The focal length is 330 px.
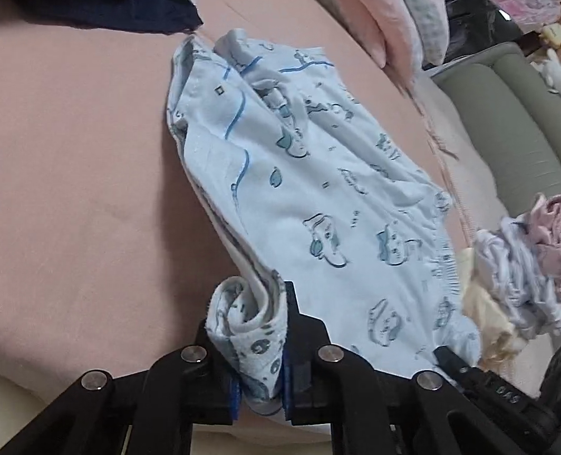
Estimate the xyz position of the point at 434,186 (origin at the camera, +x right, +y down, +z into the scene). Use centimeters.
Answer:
(20.1, -5.1, 38.5)

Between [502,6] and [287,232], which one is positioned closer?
[287,232]

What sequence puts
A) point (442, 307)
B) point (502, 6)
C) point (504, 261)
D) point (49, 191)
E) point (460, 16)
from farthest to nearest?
point (460, 16) → point (502, 6) → point (504, 261) → point (442, 307) → point (49, 191)

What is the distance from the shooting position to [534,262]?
13.16 inches

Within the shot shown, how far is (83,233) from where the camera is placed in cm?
11.4

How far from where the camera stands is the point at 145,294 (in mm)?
124

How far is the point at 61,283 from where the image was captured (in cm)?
10.0

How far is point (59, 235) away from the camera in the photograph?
106mm

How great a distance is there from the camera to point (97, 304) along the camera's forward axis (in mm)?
107

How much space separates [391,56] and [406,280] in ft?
2.464

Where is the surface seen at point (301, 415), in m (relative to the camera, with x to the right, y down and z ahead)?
(0.006, 0.046, 0.070)

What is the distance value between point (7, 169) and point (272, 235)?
5.23 inches

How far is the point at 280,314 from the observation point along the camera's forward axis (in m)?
0.088

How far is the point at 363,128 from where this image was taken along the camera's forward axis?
36.0cm

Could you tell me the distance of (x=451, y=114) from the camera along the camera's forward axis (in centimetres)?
114.1

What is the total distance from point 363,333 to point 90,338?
0.156 metres

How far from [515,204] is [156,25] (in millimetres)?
1184

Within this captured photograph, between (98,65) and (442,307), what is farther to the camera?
(442,307)

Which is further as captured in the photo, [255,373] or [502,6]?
[502,6]

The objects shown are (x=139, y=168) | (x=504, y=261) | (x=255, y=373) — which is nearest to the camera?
(x=255, y=373)

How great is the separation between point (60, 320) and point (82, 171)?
6.6 cm

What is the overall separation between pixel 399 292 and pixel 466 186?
2.229 ft

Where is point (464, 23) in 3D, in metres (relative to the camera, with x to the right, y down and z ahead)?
(1.457, -1.526, 1.831)
